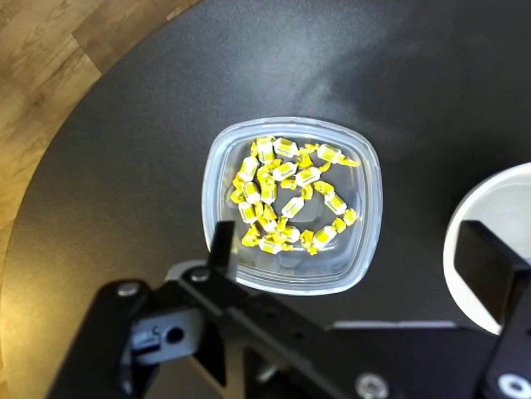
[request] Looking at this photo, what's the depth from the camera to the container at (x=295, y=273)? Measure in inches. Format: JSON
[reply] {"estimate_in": 17.7}
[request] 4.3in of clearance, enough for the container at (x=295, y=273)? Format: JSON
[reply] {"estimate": false}
